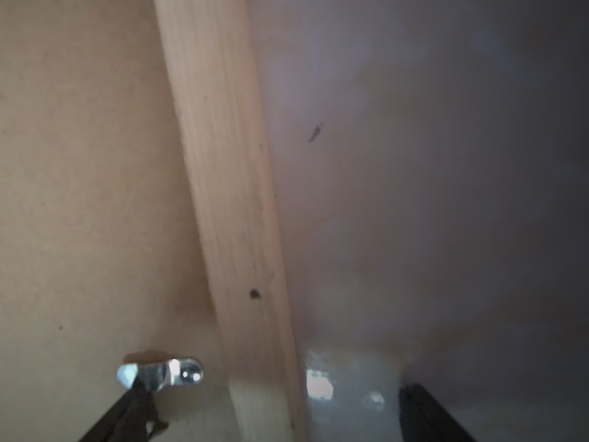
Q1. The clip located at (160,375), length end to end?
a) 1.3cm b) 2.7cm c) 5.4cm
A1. b) 2.7cm

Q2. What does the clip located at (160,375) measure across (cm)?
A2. 1.3cm

